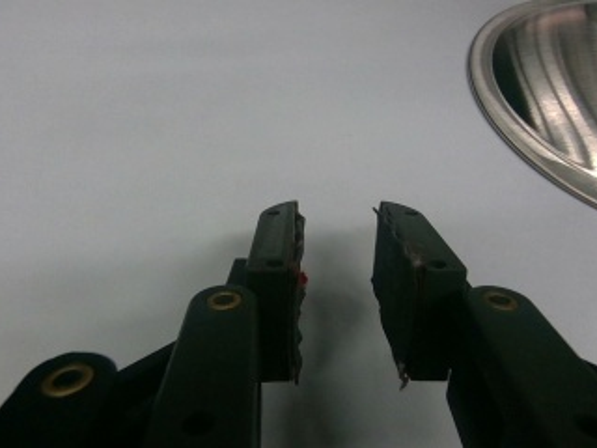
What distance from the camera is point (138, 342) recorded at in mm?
107

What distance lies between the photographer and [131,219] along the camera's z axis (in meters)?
0.13

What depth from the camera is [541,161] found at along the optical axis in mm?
140

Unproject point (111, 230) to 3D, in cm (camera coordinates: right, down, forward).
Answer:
(-5.8, 0.2, 12.6)

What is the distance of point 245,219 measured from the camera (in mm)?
129

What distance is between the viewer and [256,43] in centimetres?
18.0

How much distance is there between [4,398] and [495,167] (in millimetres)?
161

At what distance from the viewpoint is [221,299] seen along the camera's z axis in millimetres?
63

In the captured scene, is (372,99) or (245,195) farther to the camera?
(372,99)

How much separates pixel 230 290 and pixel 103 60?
15.3 centimetres

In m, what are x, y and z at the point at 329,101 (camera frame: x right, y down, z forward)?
(0.012, -0.048, 0.160)

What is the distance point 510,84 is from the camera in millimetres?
161

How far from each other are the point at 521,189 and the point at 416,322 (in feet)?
0.31

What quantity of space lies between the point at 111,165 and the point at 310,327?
89mm

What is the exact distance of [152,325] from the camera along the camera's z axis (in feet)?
0.36

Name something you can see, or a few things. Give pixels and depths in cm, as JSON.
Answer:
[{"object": "white mat", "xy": [94, 140], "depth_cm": 14.7}]

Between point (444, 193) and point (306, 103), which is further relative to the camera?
point (306, 103)
